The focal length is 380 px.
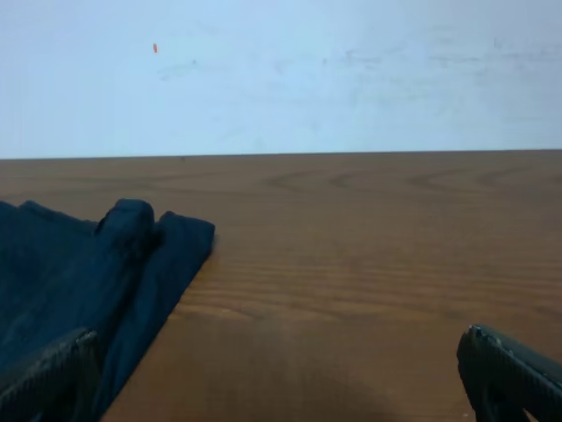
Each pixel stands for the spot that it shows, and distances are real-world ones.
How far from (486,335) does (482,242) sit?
1.173ft

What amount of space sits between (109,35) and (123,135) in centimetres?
14.7

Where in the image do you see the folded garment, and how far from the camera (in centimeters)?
(121,299), 28.8 centimeters

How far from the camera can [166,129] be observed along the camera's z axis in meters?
0.60

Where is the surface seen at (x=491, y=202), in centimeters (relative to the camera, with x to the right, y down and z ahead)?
(26.1, -1.1, 46.9)

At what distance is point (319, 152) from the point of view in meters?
0.61

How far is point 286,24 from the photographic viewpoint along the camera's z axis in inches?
20.32

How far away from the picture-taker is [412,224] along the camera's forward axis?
17.04 inches

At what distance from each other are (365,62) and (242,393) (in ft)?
1.50

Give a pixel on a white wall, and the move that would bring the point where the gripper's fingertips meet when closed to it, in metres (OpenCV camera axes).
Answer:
(292,72), offset (0.017, -0.234, 0.453)

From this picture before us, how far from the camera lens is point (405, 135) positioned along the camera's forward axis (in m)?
0.59

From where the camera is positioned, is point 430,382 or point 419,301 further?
point 419,301

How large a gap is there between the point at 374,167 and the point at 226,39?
0.28 m

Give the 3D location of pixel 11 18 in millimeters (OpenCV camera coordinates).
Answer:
(-380, -271, 531)

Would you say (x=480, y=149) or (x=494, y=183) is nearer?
(x=494, y=183)

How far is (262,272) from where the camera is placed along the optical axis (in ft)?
1.22

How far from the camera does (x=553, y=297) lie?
1.082ft

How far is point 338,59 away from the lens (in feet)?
1.76

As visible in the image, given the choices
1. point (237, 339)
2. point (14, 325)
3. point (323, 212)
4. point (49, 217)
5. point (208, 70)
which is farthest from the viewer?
point (208, 70)
